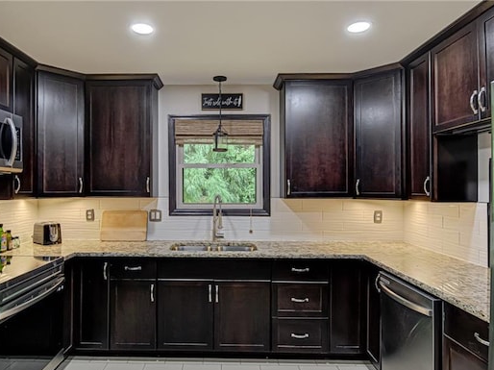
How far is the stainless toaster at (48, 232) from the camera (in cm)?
337.3
